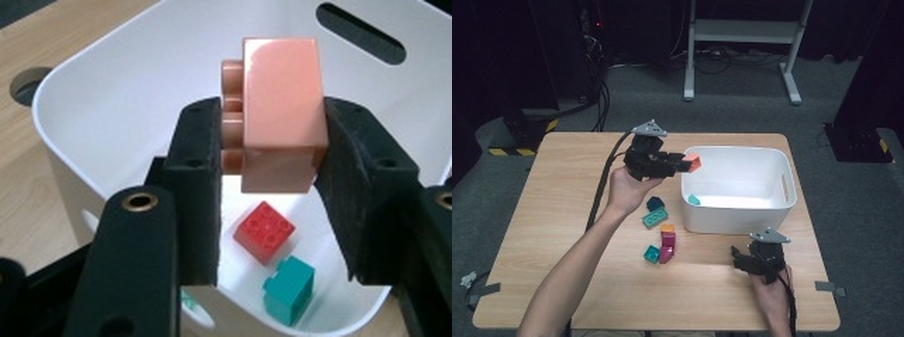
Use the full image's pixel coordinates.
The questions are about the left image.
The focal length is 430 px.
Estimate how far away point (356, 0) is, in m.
0.336
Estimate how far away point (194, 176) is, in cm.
7.5
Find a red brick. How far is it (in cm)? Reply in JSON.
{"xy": [265, 231], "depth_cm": 30.2}
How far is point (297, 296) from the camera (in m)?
0.267
